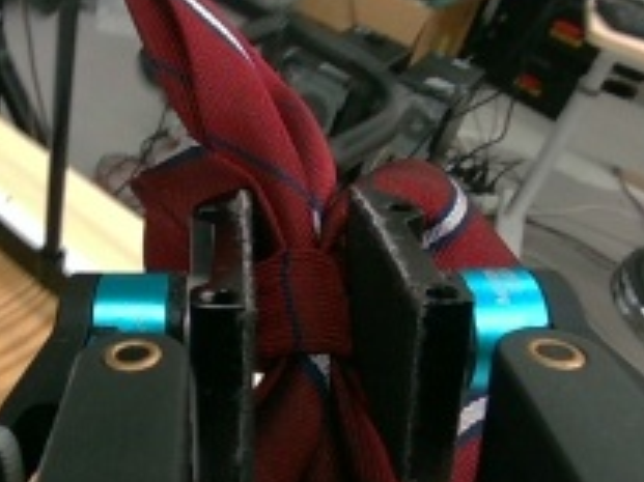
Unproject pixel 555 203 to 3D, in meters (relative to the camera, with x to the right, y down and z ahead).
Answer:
(0.699, -0.115, 2.166)

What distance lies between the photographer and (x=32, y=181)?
15.92 inches

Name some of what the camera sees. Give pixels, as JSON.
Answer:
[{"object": "red tie", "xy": [278, 318]}]

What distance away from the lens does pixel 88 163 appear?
5.269 feet

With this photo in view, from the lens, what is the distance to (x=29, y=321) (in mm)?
305

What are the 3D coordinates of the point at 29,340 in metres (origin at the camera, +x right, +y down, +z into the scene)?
(-0.134, 0.046, 0.297)

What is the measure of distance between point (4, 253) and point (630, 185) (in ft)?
7.902

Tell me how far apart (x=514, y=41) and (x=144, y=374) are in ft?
9.143

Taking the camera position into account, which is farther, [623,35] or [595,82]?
[595,82]

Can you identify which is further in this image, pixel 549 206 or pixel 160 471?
pixel 549 206

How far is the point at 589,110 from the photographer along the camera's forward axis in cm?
166.7

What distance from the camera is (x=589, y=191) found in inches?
90.73

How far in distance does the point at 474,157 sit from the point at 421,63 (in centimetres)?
44.2

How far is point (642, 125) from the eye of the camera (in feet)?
5.411

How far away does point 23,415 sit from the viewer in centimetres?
6.4

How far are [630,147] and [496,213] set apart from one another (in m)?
0.365

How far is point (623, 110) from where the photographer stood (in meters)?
1.648

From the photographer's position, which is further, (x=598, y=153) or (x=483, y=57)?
(x=483, y=57)
